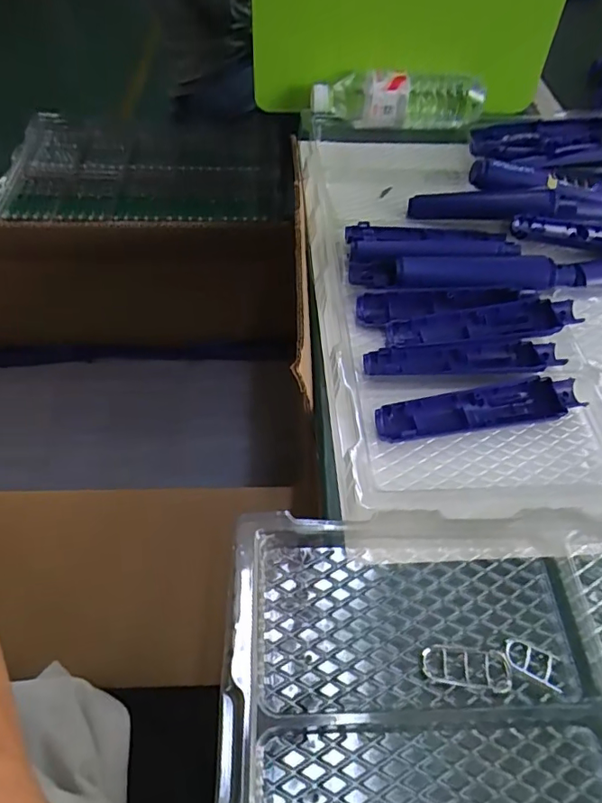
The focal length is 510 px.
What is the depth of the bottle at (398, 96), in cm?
70.1
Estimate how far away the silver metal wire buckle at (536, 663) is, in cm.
31.0
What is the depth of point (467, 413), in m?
0.404
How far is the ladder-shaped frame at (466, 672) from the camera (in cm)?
30.6
